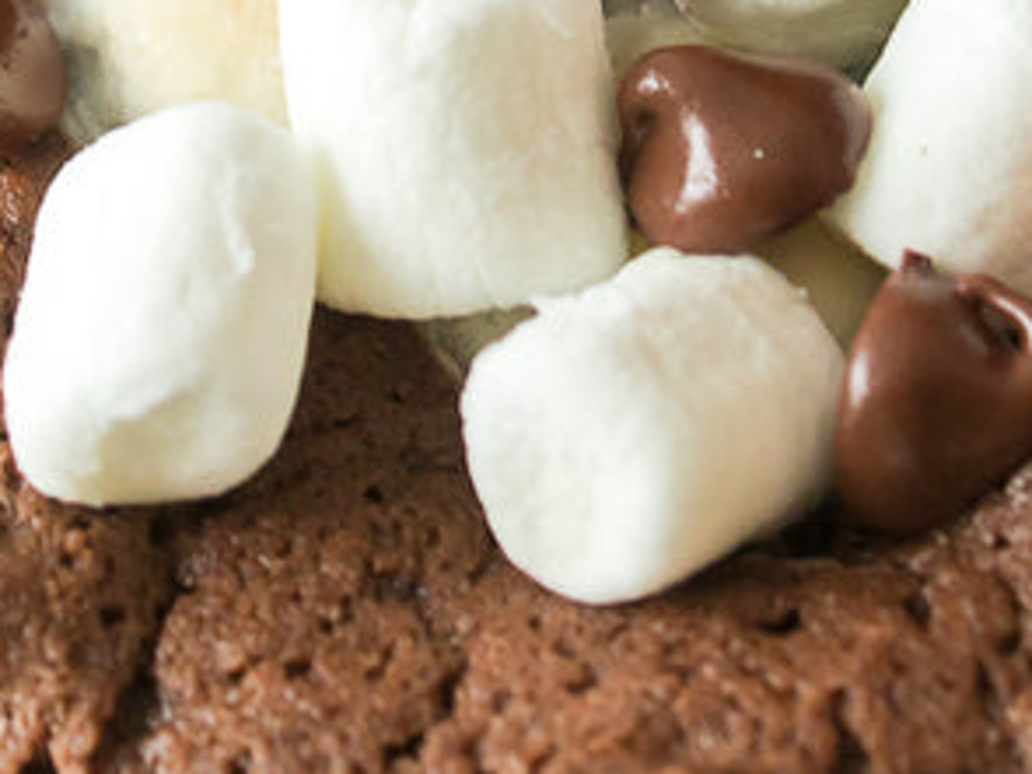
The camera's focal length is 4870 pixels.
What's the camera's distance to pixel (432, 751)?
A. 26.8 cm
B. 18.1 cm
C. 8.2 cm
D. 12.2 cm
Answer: B
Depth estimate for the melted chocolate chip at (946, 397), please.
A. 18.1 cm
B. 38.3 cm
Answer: A
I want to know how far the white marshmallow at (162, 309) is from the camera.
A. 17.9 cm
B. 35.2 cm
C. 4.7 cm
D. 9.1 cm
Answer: A
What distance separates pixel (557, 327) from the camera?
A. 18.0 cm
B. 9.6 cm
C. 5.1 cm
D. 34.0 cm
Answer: A
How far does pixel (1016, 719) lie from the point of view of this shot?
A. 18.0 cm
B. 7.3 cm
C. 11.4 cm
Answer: A
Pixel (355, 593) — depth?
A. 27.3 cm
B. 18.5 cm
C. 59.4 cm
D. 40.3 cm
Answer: B
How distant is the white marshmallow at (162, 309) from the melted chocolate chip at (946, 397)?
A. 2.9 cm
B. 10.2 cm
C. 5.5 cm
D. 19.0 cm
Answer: A
